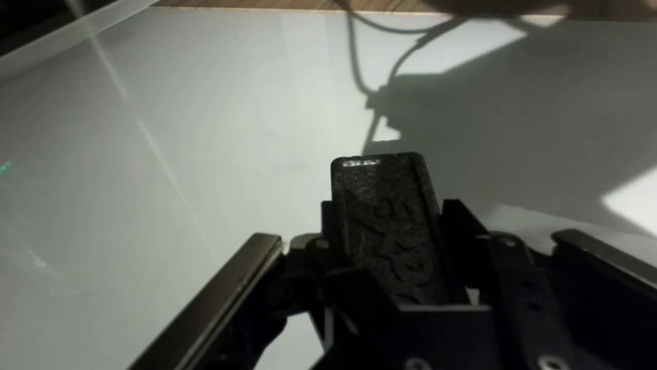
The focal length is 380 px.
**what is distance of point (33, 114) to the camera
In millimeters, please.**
approx. 468 millimetres

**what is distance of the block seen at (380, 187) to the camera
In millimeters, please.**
approx. 162 millimetres

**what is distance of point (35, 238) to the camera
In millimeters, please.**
approx. 304 millimetres

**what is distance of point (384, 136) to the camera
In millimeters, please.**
approx. 323 millimetres

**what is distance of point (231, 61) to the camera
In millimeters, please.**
approx. 481 millimetres

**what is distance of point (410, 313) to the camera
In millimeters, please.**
approx. 90 millimetres

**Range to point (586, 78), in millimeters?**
approx. 347 millimetres

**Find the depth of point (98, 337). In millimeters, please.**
approx. 231 millimetres

